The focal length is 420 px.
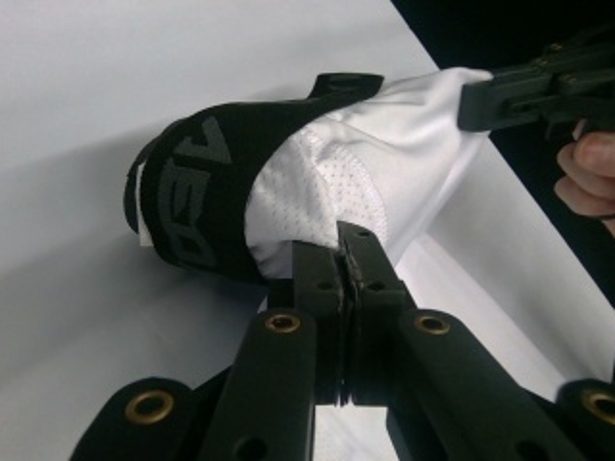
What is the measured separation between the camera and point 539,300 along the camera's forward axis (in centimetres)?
35.0

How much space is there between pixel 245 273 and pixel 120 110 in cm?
10.7

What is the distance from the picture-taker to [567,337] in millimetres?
356

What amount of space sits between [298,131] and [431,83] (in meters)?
0.100

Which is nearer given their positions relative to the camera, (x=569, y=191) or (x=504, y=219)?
(x=569, y=191)

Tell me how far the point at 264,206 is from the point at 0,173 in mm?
104

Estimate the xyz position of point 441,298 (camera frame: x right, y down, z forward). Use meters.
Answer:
(0.085, 0.044, 0.269)

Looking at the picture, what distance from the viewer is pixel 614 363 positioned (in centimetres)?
39.1

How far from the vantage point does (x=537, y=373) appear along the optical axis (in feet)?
0.998

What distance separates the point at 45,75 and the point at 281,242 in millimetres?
133

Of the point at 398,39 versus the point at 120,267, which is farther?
the point at 398,39

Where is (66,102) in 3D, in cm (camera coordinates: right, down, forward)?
(-9.9, -5.3, 16.8)

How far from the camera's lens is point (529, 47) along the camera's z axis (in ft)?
1.538

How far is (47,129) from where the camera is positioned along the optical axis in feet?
0.518

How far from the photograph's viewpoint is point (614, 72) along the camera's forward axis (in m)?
0.201

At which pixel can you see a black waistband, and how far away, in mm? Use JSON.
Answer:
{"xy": [204, 193], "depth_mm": 113}

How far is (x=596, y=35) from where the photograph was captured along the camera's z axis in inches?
9.01

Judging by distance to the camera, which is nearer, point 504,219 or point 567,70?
point 567,70
